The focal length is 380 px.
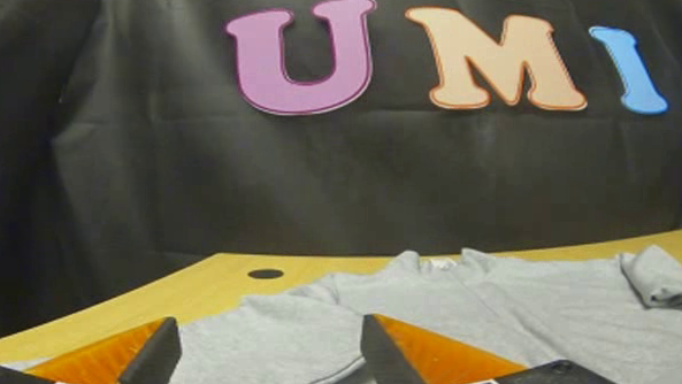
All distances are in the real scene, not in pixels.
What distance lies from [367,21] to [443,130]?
0.315m

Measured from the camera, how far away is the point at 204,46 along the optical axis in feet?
2.297

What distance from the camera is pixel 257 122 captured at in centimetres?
72.4

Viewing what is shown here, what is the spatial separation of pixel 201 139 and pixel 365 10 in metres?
0.483

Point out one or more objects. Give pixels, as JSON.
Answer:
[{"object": "grey garment", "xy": [459, 314]}]

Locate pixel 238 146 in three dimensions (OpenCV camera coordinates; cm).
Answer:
(-20.6, -10.5, 71.9)

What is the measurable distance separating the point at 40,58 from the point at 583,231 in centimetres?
122.6

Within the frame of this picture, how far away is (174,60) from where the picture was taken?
689 mm

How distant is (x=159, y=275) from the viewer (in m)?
0.693

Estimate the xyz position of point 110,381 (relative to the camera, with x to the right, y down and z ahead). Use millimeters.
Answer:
(-61, 62, 75)

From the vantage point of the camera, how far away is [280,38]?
0.721 metres

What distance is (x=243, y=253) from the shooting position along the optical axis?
28.72 inches

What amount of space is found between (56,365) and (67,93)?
0.835m

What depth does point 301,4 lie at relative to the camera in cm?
73.4

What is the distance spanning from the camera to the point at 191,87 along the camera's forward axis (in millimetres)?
697
